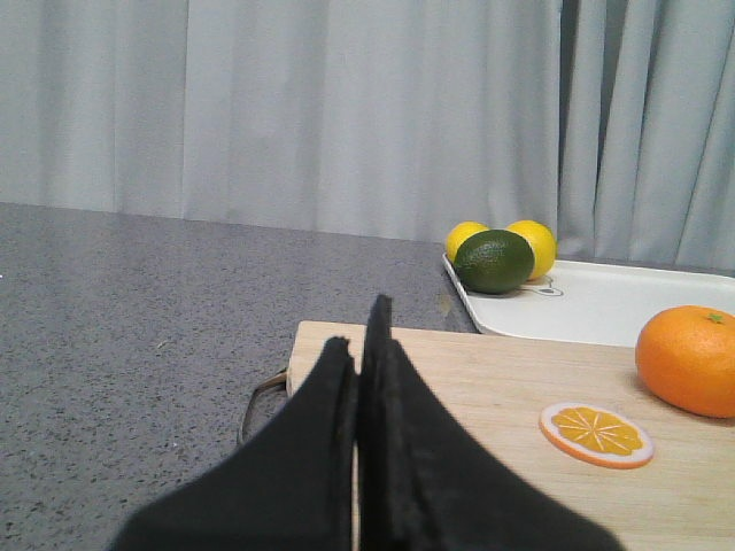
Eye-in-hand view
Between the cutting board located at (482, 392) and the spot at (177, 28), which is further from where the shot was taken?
The spot at (177, 28)
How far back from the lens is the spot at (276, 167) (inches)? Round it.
Approximately 30 in
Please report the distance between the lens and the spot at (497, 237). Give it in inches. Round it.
Approximately 22 in
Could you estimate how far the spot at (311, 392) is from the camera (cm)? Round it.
Approximately 10 cm
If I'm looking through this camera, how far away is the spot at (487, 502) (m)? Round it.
Approximately 0.06 m
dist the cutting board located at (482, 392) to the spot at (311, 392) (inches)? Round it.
Approximately 11 in
